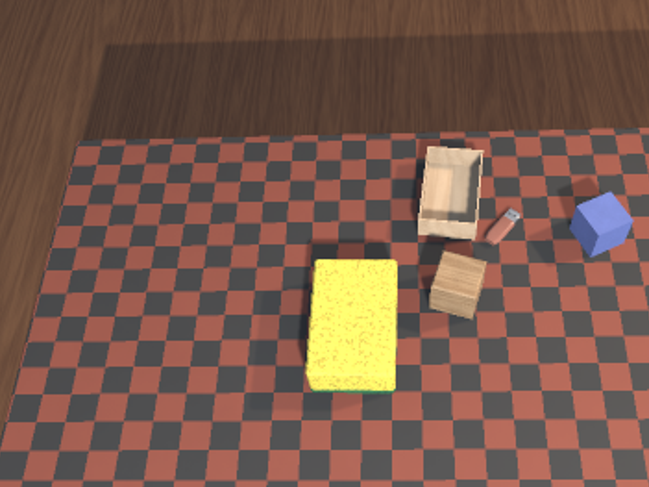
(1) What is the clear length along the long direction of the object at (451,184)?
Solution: 3.3 in
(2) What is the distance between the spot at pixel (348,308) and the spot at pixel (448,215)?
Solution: 6.1 in
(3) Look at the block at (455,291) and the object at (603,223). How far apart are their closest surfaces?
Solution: 4.0 in
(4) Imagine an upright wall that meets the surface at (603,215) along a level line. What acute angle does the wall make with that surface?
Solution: 90 degrees
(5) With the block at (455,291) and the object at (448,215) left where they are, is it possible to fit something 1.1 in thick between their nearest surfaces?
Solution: Yep
